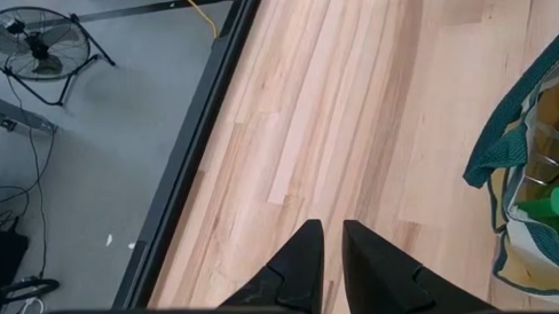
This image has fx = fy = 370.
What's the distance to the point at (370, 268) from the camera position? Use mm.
73
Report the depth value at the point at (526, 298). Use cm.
29.6
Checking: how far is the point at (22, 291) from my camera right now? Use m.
1.830
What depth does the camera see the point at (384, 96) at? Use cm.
44.3
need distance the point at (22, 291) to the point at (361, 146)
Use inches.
81.0
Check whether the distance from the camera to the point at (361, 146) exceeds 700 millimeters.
No.
